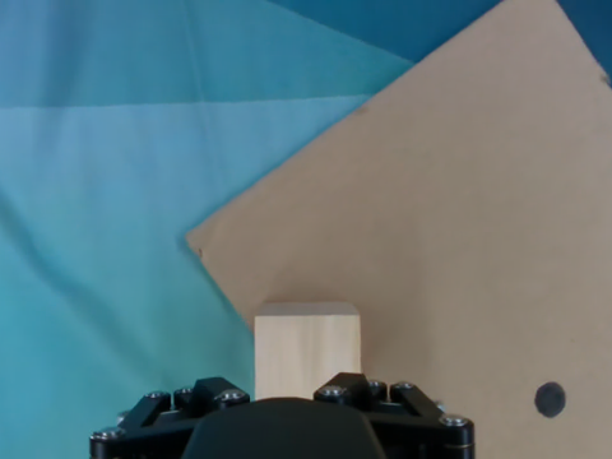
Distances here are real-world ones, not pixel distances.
distance from pixel (109, 161) to pixel (65, 398): 16.1 centimetres
real distance pixel (143, 115) to pixel (33, 431): 22.4 centimetres
distance between pixel (464, 142) and pixel (547, 364): 15.6 centimetres
pixel (33, 431) depth from viewpoint: 37.8 centimetres
